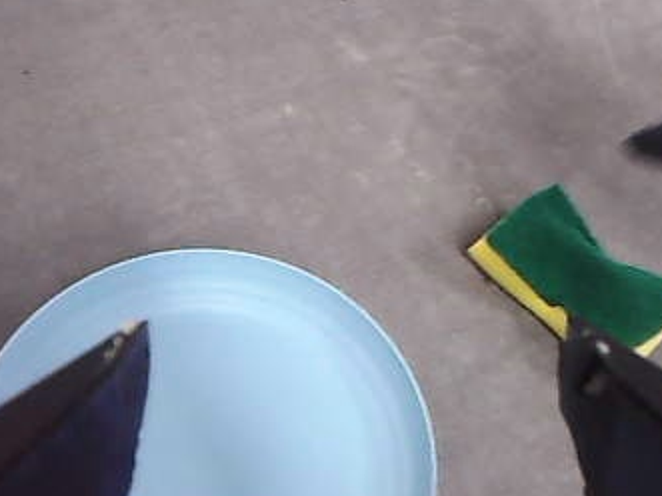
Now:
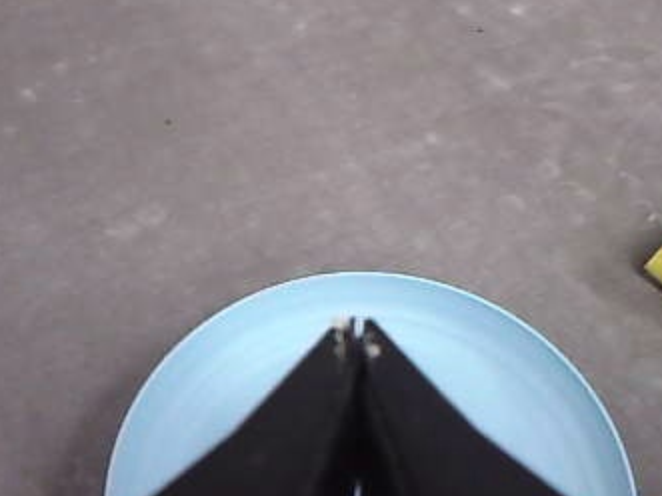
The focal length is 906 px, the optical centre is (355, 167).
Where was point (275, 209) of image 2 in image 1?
[133, 173]
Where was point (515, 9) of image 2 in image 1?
out of view
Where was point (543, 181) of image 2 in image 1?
[387, 159]
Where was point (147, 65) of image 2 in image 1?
[6, 6]
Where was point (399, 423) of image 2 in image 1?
on the gripper
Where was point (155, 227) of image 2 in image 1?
[11, 185]
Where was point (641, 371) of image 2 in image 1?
[453, 345]
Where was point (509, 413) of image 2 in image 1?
[336, 383]
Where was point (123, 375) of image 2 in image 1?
out of view
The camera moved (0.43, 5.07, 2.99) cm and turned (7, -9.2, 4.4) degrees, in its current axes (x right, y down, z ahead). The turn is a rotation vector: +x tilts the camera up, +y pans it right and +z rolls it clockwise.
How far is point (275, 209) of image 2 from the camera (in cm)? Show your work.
Same point in image 1: (133, 173)
Lens distortion: small
Corrected for the turn = (133, 173) rotated by (-7, 9.2, -4.4) degrees = (287, 294)
Parallax in y = 294 - 209 = 85 px
Pixels from centre = 294 - 167 = 127 px
Depth = (focal length * move down - pixels from centre * move ahead) / parallax = (906 * 5.07 - 127 * 2.99) / 85 = (4593.42 - 379.73) / 85 = 4213.69 / 85 = 49.6 cm
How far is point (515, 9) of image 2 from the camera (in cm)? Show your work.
Same point in image 1: out of view, so can't triangulate
Depth by eye: about 65.8 cm
